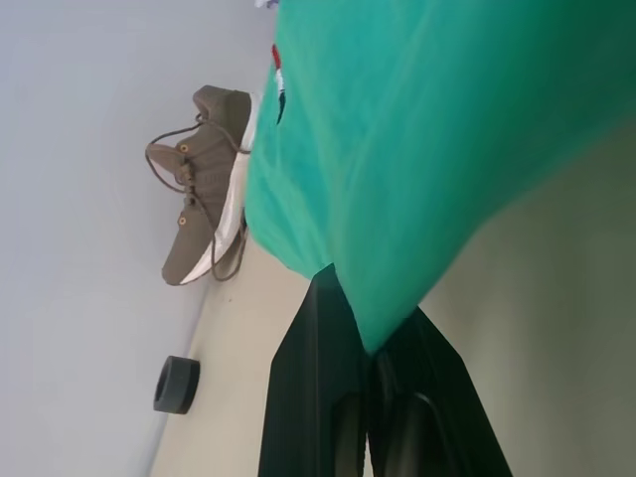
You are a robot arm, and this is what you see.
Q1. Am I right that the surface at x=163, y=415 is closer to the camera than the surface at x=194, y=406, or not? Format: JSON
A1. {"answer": false}

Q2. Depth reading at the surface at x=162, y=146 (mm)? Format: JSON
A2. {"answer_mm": 453}

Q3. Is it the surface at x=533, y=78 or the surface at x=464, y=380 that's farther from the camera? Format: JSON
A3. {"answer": "surface at x=533, y=78"}

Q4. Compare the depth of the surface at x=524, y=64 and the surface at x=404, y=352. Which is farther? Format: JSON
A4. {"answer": "surface at x=524, y=64"}

